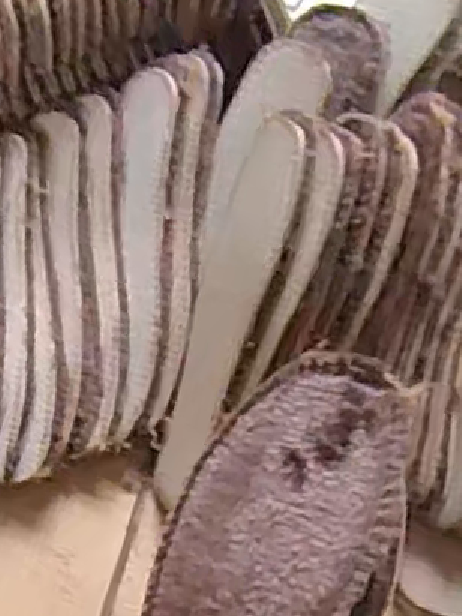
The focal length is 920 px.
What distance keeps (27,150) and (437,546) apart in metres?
0.380

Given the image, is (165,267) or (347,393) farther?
(165,267)

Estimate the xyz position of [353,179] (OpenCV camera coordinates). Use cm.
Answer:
(6.3, -6.6, 50.9)

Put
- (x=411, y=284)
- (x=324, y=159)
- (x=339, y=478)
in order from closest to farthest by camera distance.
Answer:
(x=339, y=478) < (x=324, y=159) < (x=411, y=284)

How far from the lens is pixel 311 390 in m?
0.387

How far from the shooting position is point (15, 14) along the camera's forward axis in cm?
60.6

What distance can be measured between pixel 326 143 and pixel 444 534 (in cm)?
25.1

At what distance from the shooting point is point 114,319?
61.7 centimetres

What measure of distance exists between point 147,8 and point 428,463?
1.135 feet

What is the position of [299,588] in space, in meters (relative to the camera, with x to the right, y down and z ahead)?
(0.027, 0.111, 0.361)

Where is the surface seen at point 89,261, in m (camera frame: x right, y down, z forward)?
(-0.097, -0.031, 0.632)

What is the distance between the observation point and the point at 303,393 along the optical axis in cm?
38.7

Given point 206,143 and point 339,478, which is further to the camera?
point 206,143

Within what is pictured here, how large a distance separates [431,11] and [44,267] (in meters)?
0.293

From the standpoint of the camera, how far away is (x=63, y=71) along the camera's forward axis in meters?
0.658

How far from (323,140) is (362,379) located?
18.2cm

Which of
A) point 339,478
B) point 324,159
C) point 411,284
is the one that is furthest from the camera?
point 411,284

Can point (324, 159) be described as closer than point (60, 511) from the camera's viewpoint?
Yes

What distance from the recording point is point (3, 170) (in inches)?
24.92

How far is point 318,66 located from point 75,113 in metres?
0.182

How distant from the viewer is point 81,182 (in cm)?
64.4

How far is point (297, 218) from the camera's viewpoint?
20.63 inches

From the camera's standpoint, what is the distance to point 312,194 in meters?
0.520
